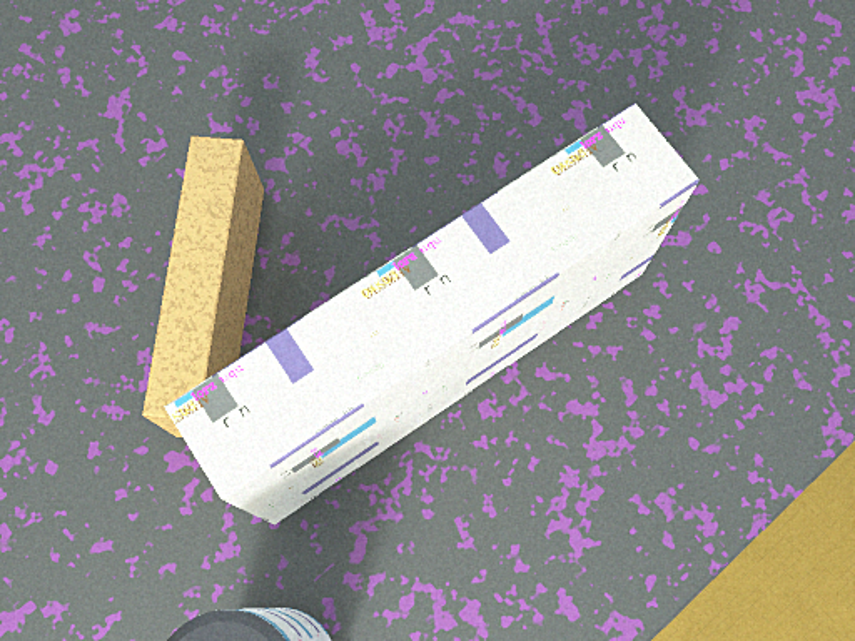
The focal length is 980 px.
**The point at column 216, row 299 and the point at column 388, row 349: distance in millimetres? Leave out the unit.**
112

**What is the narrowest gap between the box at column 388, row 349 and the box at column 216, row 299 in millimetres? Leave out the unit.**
6

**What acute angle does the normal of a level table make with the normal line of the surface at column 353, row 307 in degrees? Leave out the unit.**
0

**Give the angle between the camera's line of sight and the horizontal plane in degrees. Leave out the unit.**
74

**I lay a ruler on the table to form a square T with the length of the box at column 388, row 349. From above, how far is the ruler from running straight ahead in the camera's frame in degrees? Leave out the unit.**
34

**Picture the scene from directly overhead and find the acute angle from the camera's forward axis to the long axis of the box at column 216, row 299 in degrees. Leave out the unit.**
8

